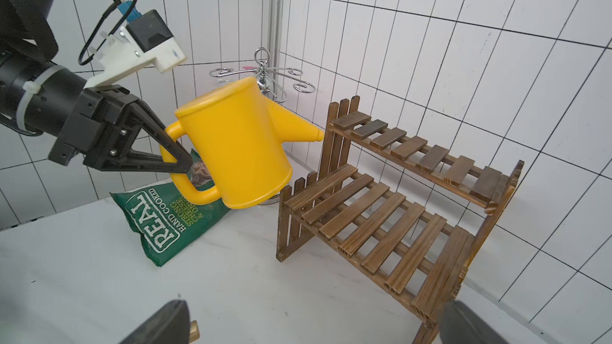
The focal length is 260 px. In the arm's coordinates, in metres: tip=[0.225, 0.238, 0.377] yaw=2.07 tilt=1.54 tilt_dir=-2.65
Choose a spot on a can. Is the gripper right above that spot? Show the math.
Can: at (239, 150)
Going straight down, the gripper lands: below the picture
Gap right in the picture ≈ -0.073 m
Gap up in the picture ≈ 0.173 m
Picture right, in the arm's axes = (cos(yaw), sin(yaw)) = (cos(2.07), sin(2.07)) = (-0.479, 0.878)
Picture up, in the arm's axes = (-sin(yaw), cos(yaw)) = (-0.878, -0.479)
Move = gap right · picture right + gap up · picture up = -0.073 · (-0.479, 0.878) + 0.173 · (-0.878, -0.479) = (-0.117, -0.147) m
Goal = tip + move = (0.225, 0.238) + (-0.117, -0.147) = (0.108, 0.091) m
Distance to move = √((-0.117)² + (-0.147)²) = 0.188 m
Lined up (within 0.02 m)? 0.188 ≥ 0.02, so no
